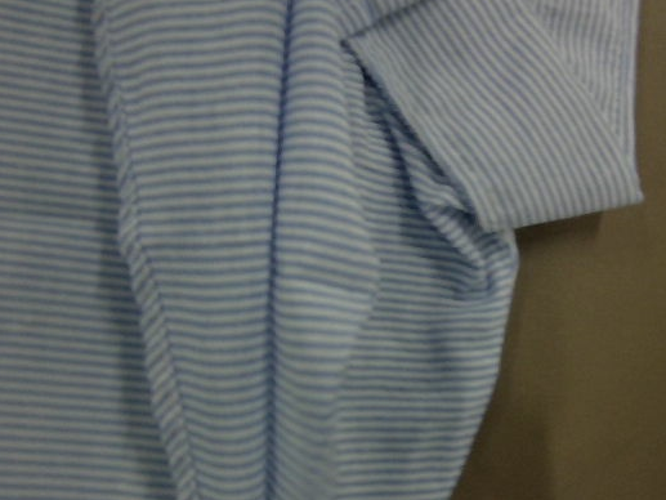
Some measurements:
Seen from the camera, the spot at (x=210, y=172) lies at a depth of 13.7 cm.
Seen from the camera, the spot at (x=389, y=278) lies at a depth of 15.4 cm.
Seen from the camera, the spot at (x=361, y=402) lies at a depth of 14.7 cm.
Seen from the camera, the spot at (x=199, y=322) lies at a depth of 13.4 cm.
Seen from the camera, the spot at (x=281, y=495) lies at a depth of 13.6 cm.
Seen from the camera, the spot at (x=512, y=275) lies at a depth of 15.6 cm.
